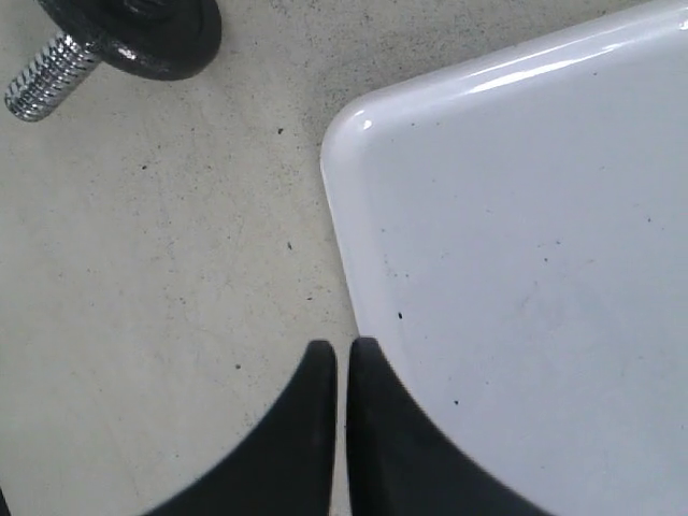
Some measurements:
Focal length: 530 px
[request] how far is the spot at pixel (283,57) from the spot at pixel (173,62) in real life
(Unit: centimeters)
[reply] About 6.6 centimeters apart.
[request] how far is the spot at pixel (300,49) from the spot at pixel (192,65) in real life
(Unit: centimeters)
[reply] About 6.1 centimeters apart.
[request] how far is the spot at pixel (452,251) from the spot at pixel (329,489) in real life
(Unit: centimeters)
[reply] About 19.9 centimeters apart.
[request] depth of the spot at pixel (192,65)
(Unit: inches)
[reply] The camera is 9.5 inches from the spot at pixel (192,65).
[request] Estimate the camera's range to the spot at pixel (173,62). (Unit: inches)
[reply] Estimated at 9.1 inches.
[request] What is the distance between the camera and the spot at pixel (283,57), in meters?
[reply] It's about 0.279 meters away.
